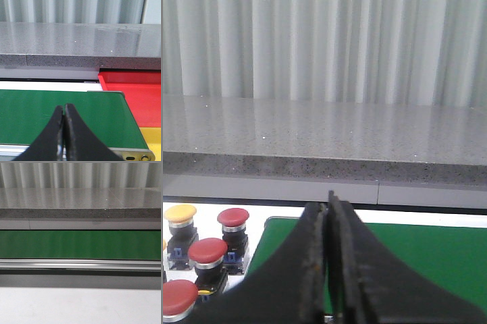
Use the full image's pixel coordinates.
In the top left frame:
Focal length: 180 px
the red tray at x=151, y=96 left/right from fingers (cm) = 23.5 right
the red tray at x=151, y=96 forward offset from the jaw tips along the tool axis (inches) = 13.2
